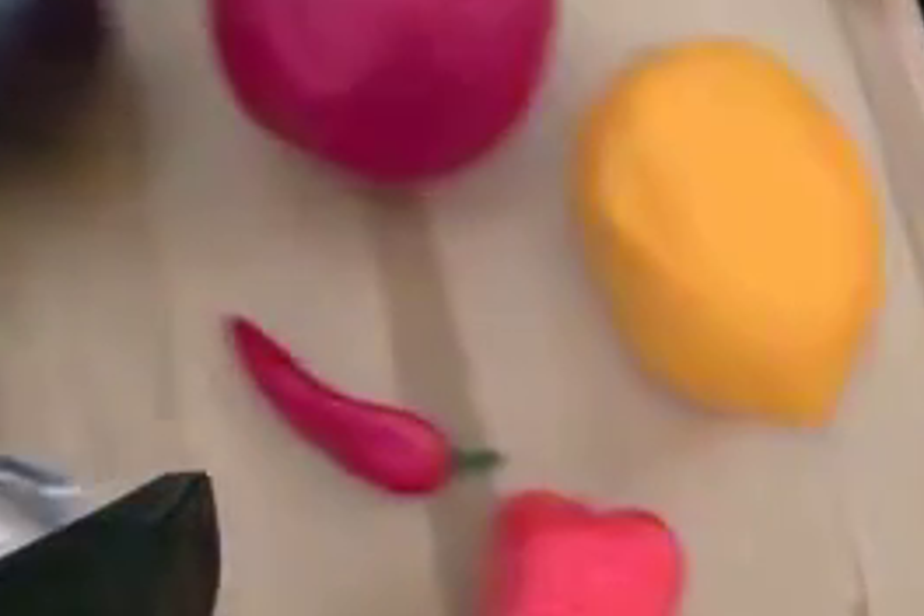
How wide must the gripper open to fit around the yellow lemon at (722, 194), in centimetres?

Close to 5.4 centimetres.

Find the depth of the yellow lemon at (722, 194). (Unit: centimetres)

Depth: 20.4 centimetres.

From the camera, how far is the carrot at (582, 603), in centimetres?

Close to 20.2 centimetres.

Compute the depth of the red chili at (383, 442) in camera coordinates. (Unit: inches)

It's roughly 8.9 inches from the lens.

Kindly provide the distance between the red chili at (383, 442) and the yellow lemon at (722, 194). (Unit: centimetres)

~8.1 centimetres

